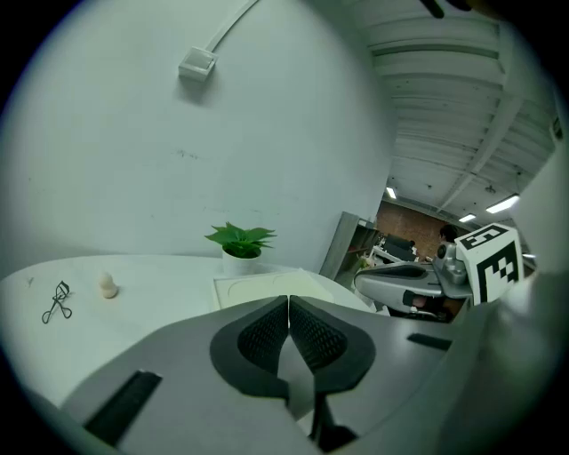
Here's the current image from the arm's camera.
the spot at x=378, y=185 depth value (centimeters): 134
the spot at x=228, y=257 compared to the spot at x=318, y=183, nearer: spot at x=228, y=257
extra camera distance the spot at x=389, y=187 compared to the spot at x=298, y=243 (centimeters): 297
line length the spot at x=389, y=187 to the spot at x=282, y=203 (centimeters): 484
